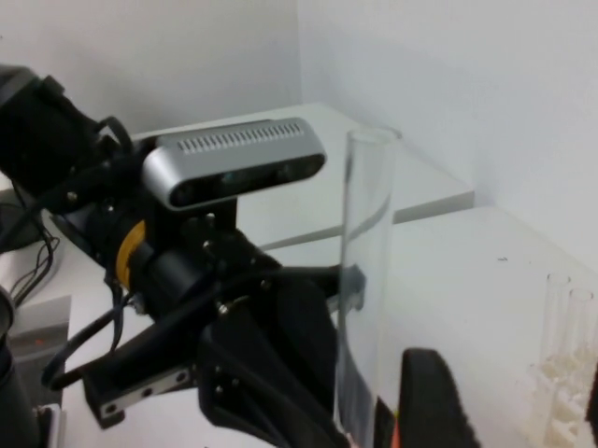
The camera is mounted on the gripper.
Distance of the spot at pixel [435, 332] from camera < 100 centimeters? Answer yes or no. yes
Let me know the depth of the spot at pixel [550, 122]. 73.8 centimeters
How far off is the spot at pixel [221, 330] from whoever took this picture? 26.2 centimeters
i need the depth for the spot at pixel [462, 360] 59.9 centimeters
